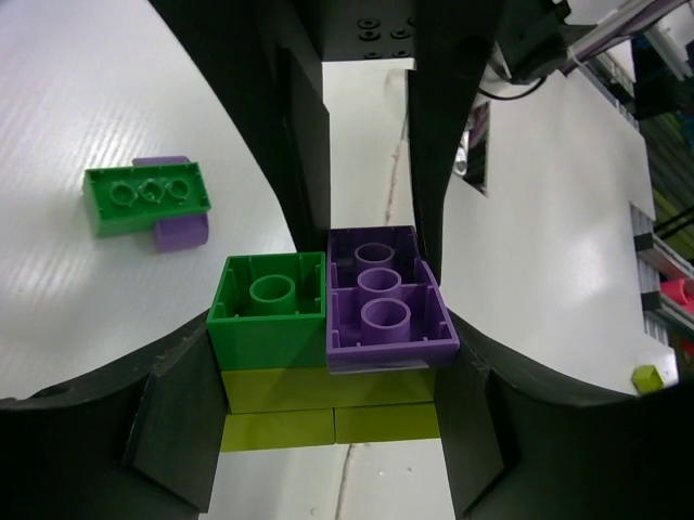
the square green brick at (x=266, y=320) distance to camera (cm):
11.5
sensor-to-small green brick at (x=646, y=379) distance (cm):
55.7
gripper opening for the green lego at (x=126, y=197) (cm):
3.7
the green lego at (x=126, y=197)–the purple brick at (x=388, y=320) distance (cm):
19.4
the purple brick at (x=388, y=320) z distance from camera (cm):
12.0
